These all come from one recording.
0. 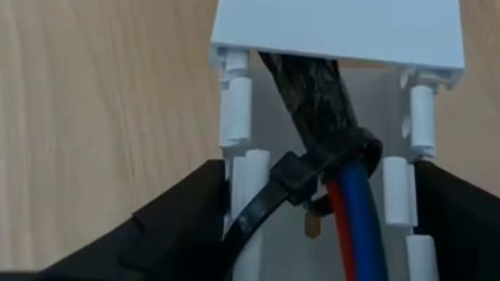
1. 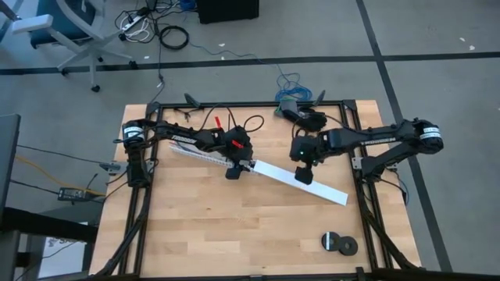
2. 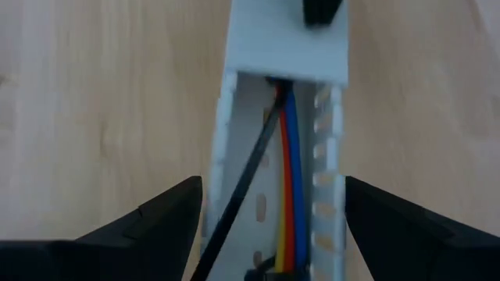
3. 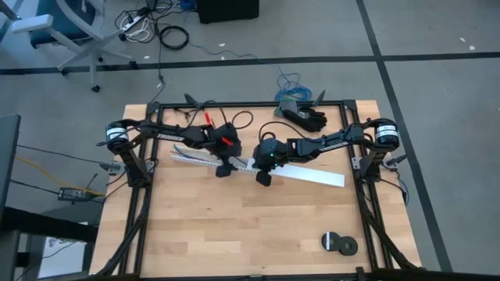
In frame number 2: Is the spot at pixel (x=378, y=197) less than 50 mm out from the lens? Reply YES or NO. NO
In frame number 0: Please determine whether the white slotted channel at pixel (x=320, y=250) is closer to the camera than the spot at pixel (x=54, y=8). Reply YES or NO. YES
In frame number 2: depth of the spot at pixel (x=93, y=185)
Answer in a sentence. Looking through the camera, the spot at pixel (x=93, y=185) is about 129 mm away.
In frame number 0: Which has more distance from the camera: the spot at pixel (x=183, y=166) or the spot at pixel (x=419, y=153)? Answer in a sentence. Comparing the spot at pixel (x=419, y=153) with the spot at pixel (x=183, y=166), the object at greater depth is the spot at pixel (x=183, y=166).
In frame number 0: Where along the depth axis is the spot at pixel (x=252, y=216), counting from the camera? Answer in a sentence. In camera coordinates, the spot at pixel (x=252, y=216) has a depth of 88 mm.
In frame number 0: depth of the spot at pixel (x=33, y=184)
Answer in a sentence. The z-distance from the camera to the spot at pixel (x=33, y=184) is 134 mm.
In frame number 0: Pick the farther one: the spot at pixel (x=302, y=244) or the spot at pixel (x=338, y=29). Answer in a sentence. Of the spot at pixel (x=302, y=244) and the spot at pixel (x=338, y=29), the camera is farther from the spot at pixel (x=302, y=244).
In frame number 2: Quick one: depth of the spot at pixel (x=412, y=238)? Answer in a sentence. The spot at pixel (x=412, y=238) has a depth from the camera of 67 mm.
